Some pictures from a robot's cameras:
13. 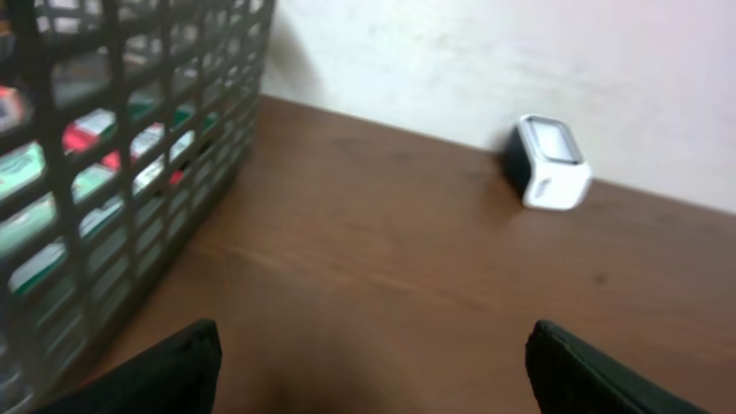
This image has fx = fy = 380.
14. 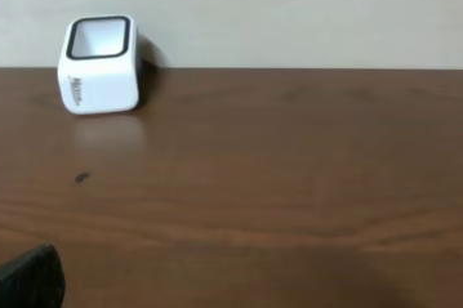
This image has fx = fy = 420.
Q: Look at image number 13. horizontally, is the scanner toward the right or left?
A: Right.
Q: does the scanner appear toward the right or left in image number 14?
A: Left.
